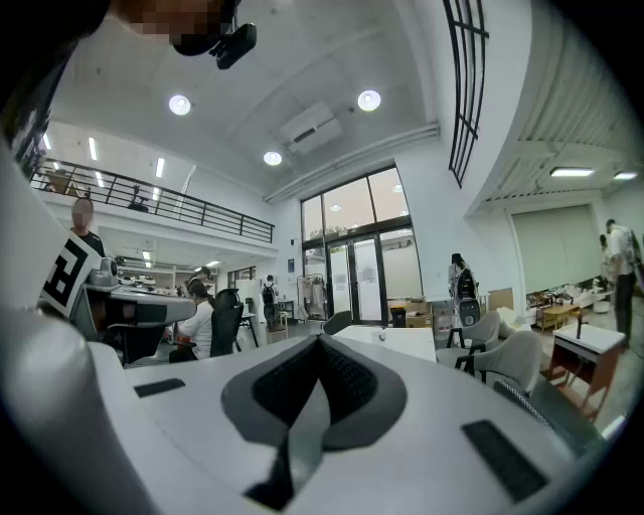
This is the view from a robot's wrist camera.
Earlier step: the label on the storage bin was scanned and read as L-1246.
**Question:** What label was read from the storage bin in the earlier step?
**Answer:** L-1246.

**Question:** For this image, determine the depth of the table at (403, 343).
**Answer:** 0.77 m

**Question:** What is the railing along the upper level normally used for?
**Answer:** It is normally used to prevent people from falling off the edge of the upper level.

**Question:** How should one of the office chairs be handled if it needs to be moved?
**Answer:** It should be held firmly by its backrest or frame and moved slowly, keeping clear of nearby people and furniture.

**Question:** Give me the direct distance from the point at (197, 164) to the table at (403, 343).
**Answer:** 5.73 m

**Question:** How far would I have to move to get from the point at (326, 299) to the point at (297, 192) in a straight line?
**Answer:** 3.72 m

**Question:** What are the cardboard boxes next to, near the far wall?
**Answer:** The glass doors.

